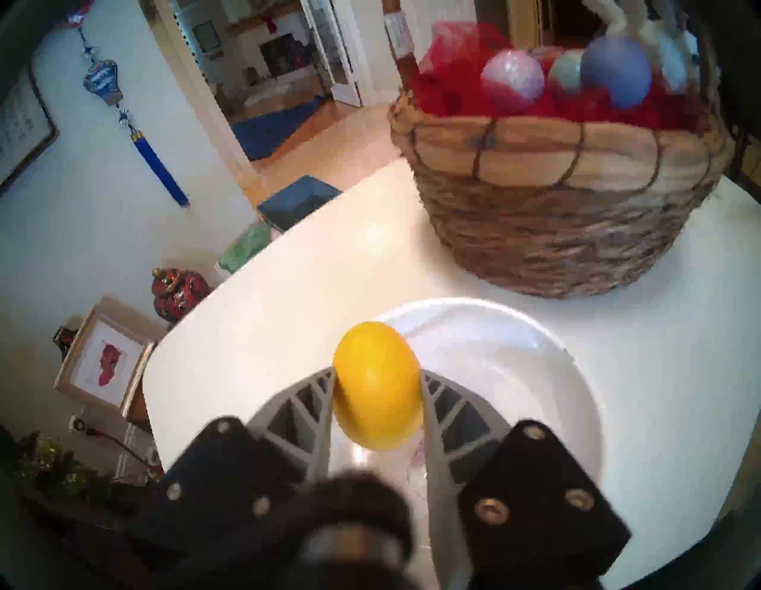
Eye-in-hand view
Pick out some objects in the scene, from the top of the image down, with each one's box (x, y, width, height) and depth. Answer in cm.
1. framed picture: [192, 21, 29, 33]; 351.3 cm
2. red tulle fabric: [411, 22, 287, 108]; 19.8 cm
3. blue egg: [581, 36, 70, 73]; 10.7 cm
4. pink speckled egg: [481, 50, 64, 65]; 14.6 cm
5. brown wicker basket: [389, 90, 345, 208]; 13.7 cm
6. blue rug: [231, 96, 94, 64]; 326.3 cm
7. blue rug: [257, 175, 85, 57]; 149.9 cm
8. white plate: [329, 298, 274, 290]; 16.0 cm

